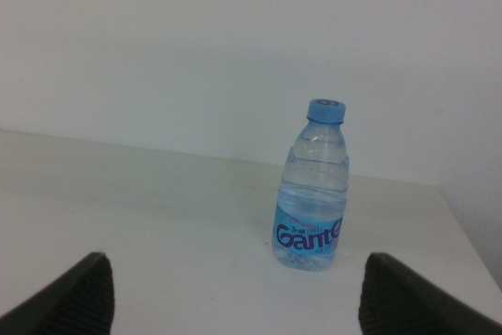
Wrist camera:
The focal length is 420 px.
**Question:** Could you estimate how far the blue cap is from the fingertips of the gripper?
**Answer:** 10.2 in

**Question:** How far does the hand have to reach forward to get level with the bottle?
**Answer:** 9.8 in

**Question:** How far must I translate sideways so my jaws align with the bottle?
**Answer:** 3.1 in right

